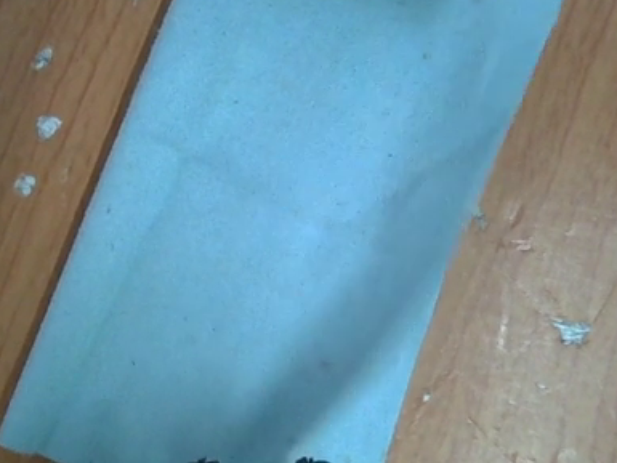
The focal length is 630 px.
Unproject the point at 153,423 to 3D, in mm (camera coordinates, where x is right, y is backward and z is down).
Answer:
(-29, -115, 36)

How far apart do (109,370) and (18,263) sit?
0.027 meters

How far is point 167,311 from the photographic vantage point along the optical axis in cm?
11.8

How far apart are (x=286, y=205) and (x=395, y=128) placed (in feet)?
0.087

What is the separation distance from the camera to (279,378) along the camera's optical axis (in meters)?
0.119

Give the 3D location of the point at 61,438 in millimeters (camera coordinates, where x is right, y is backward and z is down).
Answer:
(-46, -112, 39)

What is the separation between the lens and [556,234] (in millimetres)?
130

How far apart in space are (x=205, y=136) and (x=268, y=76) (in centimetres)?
1.7

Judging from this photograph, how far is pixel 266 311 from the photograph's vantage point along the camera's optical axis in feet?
0.394

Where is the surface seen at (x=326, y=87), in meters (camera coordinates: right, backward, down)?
(0.003, -0.127, -0.028)

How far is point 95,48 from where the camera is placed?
4.80 inches

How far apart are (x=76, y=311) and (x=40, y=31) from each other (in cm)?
5.6

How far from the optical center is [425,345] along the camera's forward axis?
12.4cm

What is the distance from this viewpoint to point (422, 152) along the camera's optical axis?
128 mm

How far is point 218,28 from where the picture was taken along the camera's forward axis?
12.5cm

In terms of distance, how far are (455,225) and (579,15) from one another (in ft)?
0.168

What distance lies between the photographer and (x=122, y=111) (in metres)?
0.121
